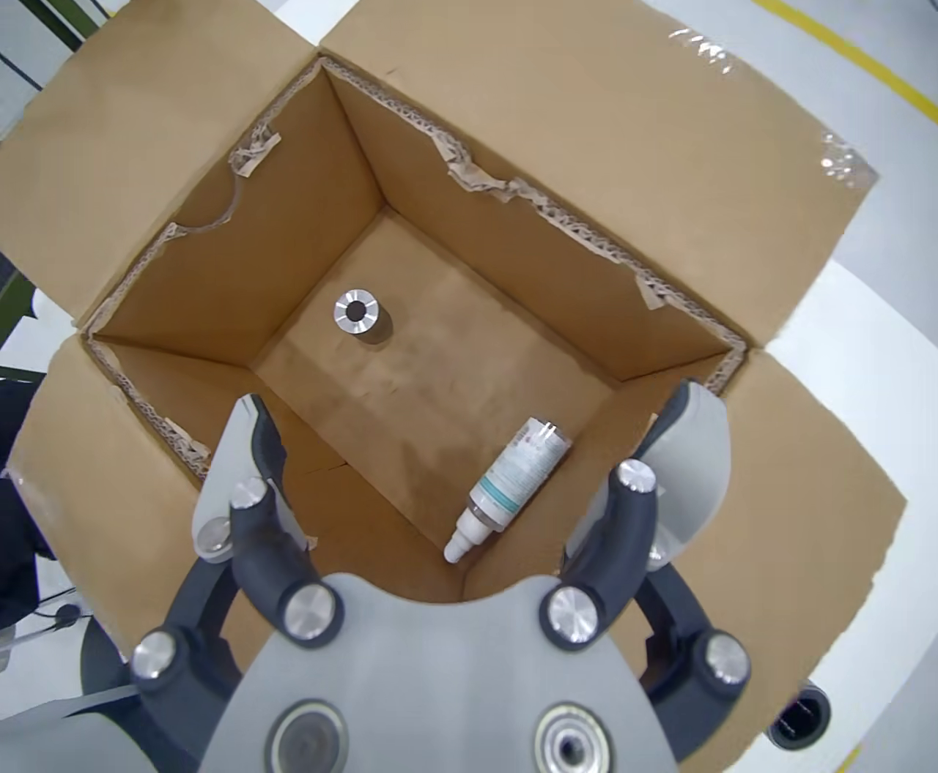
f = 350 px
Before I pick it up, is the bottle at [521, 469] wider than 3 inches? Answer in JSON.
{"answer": false}
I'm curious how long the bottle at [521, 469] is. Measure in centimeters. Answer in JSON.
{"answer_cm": 14.7}
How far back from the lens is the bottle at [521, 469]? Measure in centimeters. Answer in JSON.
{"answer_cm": 27.5}
